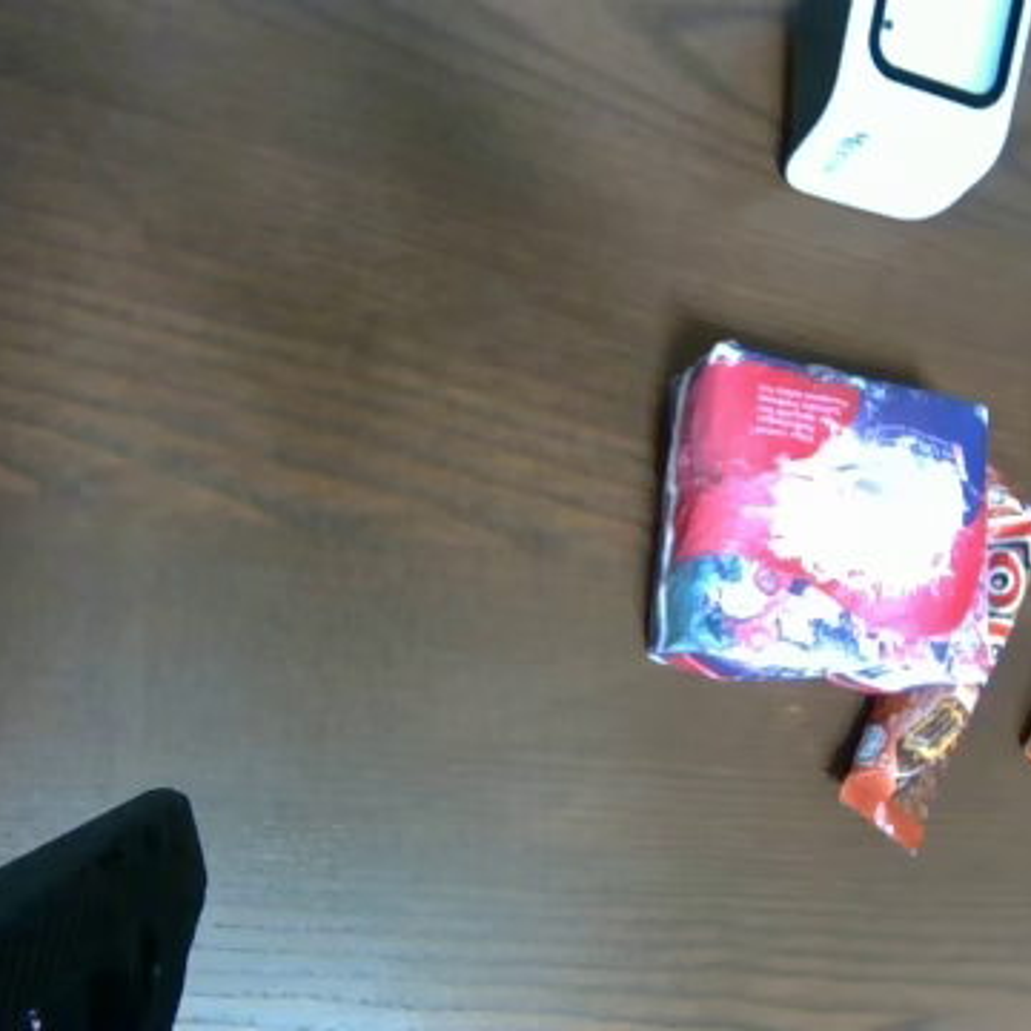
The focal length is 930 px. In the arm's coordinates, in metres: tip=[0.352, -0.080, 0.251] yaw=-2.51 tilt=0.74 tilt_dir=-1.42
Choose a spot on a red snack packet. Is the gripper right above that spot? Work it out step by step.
Red snack packet: at (920, 717)
Where the gripper would land: (349, 736)
Error right in the picture ≈ 0.225 m
Error up in the picture ≈ 0.006 m
Picture right, in the arm's axes = (cos(yaw), sin(yaw)) = (cos(-2.51), sin(-2.51)) = (-0.807, -0.590)
Picture up, in the arm's axes = (-sin(yaw), cos(yaw)) = (0.590, -0.807)
Move = error right × picture right + error up × picture up = 0.225 × (-0.807, -0.590) + 0.006 × (0.590, -0.807) = (-0.178, -0.138) m
Target = tip + move = (0.352, -0.080) + (-0.178, -0.138) = (0.174, -0.218) m
Distance to move = √((-0.178)² + (-0.138)²) = 0.225 m
Lined up (within 0.02 m)? 0.225 ≥ 0.02, so no
